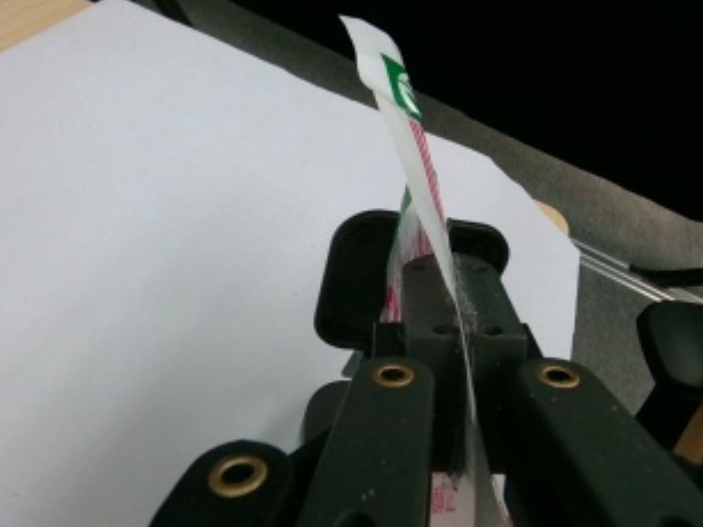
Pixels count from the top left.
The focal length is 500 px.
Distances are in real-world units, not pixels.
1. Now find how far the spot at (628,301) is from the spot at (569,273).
about 1067 mm
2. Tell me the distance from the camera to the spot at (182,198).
about 372 mm
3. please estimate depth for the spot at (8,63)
about 416 mm
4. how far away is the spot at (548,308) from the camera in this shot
about 380 mm
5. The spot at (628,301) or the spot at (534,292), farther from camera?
the spot at (628,301)
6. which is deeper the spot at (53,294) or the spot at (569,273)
the spot at (569,273)
